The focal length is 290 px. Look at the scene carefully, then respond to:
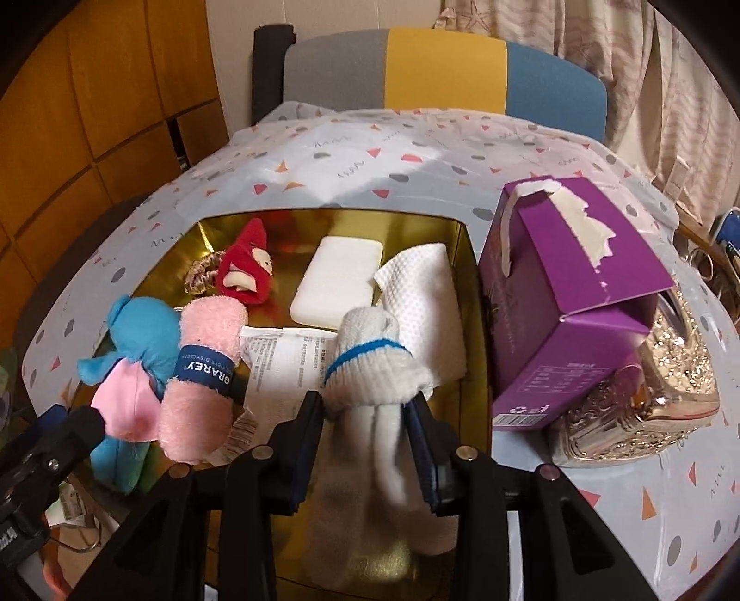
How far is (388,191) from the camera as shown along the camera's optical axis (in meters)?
0.374

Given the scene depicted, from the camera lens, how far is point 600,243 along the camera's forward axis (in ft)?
0.272

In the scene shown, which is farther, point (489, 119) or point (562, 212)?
point (489, 119)

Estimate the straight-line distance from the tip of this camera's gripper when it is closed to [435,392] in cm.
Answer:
7.4

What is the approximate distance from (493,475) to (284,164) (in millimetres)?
523

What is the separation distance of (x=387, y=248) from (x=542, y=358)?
19.2cm

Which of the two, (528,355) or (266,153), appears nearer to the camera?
(528,355)

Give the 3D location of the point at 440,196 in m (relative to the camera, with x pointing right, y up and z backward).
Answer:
(0.109, 0.179, -0.363)

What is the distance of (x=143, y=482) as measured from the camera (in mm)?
139

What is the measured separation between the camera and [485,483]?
6.1 cm

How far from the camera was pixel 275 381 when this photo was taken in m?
0.154

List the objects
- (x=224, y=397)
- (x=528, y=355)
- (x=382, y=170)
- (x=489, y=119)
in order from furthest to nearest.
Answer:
(x=489, y=119) > (x=382, y=170) > (x=224, y=397) > (x=528, y=355)

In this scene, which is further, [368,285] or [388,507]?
[368,285]

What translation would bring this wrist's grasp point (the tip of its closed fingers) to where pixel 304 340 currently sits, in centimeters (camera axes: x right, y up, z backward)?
(-4.0, 2.5, -5.2)

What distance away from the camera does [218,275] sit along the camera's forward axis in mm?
215

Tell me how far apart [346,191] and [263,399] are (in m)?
0.315

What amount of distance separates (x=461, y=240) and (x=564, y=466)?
7.55 inches

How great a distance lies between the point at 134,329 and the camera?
0.158 meters

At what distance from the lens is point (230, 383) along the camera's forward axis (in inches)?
7.03

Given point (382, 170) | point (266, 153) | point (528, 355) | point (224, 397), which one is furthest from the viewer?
point (266, 153)

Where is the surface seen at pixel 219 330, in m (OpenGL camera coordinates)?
(-0.100, -0.005, -0.181)

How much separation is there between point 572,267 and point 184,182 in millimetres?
733

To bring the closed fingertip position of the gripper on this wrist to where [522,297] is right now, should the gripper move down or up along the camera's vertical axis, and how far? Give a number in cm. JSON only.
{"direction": "up", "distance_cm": 4.8}

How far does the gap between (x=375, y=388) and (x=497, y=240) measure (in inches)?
4.58

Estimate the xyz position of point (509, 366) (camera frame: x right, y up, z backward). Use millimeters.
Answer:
(68, -20, -120)

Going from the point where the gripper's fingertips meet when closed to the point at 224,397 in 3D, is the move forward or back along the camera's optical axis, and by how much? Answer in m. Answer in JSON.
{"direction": "forward", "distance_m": 0.039}

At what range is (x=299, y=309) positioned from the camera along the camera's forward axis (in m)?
0.208
